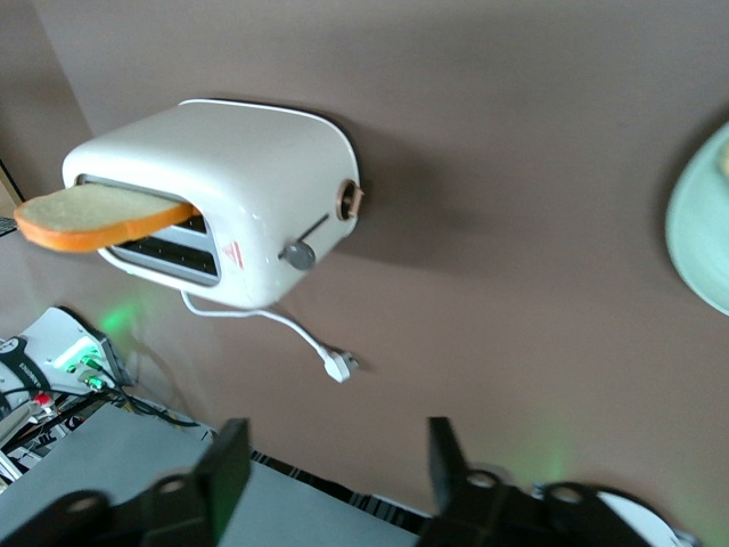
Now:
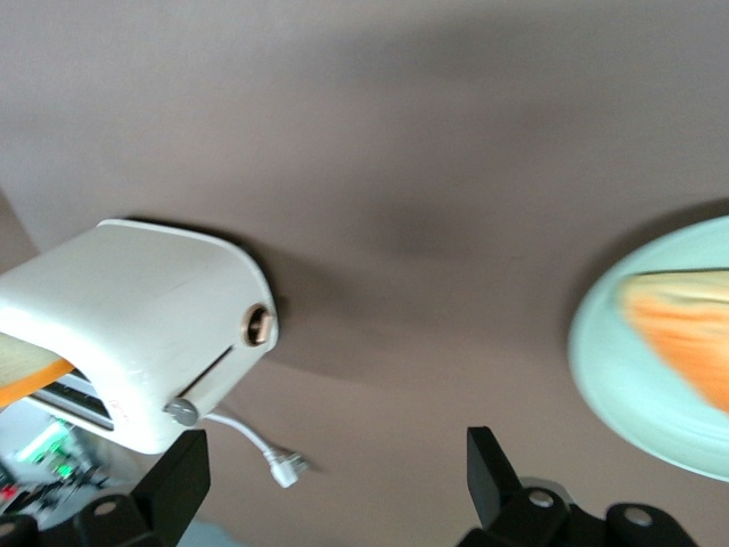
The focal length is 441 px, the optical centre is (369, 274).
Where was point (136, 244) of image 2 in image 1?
[230, 116]
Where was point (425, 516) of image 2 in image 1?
[472, 410]
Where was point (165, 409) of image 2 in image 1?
[282, 254]
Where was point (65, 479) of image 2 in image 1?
[95, 391]
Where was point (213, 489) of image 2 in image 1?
[249, 399]
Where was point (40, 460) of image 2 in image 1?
[72, 371]
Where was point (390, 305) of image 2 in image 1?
[480, 184]
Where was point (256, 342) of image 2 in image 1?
[348, 215]
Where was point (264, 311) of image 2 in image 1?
[355, 187]
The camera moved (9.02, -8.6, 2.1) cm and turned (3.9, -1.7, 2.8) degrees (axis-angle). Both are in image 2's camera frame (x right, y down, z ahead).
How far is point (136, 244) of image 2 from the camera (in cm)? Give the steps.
Match in image 1: (230, 116)
Lens distortion: small
With the camera's turn undone = (230, 116) rotated by (-3.9, 1.7, -2.8) degrees = (240, 157)
Shift in x = 240 - 136 = 104 px
Pixels from centre = 240 - 369 = -129 px
Depth = (focal length * move right - pixels from centre * move ahead) / shift = (441 * 9.02 - (-129) * 2.1) / 104 = (3977.82 - (-270.9)) / 104 = 4248.72 / 104 = 40.9 cm
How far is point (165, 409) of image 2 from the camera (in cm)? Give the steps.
Match in image 1: (282, 254)
Lens distortion: small
With the camera's turn undone = (282, 254) rotated by (-3.9, 1.7, -2.8) degrees = (295, 288)
Shift in x = 295 - 165 = 130 px
Pixels from centre = 295 - 369 = -74 px
Depth = (focal length * move right - pixels from centre * move ahead) / shift = (441 * 9.02 - (-74) * 2.1) / 130 = (3977.82 - (-155.4)) / 130 = 4133.22 / 130 = 31.8 cm
